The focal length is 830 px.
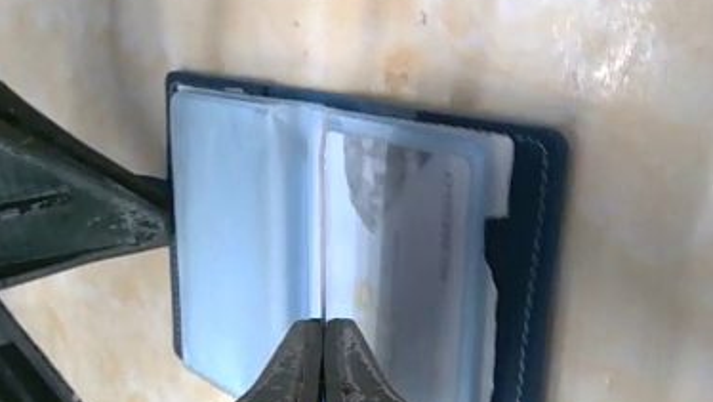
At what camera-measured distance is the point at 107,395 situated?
0.367 meters

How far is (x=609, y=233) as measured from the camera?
0.546ft

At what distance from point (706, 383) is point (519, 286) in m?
0.042

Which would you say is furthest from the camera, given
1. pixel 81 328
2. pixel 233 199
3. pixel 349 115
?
pixel 81 328

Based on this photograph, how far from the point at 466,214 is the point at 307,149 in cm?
5.4

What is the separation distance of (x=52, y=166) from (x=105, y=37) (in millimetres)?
78

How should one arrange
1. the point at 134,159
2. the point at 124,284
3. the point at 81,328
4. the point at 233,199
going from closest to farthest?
1. the point at 233,199
2. the point at 134,159
3. the point at 124,284
4. the point at 81,328

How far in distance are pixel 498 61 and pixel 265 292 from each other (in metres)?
0.102

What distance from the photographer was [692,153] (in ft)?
0.496

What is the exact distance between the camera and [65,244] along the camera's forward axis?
268 millimetres

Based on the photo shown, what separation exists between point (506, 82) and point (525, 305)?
1.91 inches

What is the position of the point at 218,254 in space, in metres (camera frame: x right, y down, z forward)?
(-0.044, 0.017, 0.261)

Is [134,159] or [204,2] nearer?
[204,2]

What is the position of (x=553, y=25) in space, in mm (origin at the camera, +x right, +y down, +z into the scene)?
(40, -36, 170)

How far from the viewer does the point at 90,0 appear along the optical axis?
32.2 cm

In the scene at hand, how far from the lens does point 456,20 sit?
7.40 inches

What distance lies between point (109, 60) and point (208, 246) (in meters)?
0.099

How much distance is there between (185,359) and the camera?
292 mm

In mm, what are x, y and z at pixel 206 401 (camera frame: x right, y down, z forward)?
(-55, 73, 299)

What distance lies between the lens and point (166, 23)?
28.1 centimetres

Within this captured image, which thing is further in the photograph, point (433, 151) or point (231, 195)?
point (231, 195)

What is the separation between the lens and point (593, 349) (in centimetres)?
17.3
